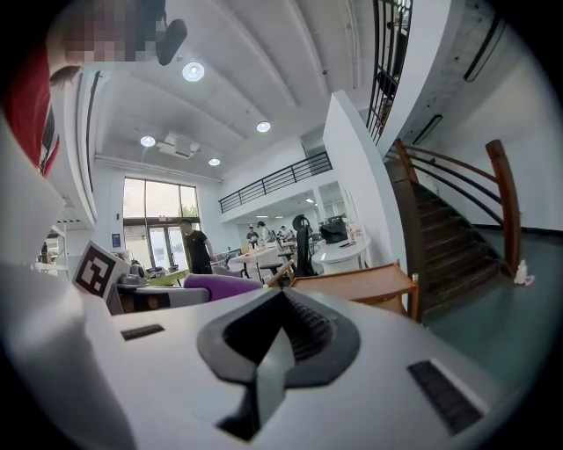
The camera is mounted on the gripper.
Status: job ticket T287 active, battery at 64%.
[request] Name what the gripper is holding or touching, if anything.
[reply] nothing visible
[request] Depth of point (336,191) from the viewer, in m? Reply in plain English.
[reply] Seen from the camera, point (336,191) lies at a depth of 5.2 meters.
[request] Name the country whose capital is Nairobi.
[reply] Kenya
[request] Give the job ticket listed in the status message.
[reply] T287
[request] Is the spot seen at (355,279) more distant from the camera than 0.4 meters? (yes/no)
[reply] yes
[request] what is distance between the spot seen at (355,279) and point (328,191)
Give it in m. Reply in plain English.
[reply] The 3D distance between the spot seen at (355,279) and point (328,191) comes to 5.2 meters.
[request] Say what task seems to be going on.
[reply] unclear; no obvious task
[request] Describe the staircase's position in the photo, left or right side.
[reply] right side
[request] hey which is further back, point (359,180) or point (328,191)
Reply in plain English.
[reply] Of point (359,180) and point (328,191), the camera is farther from point (328,191).
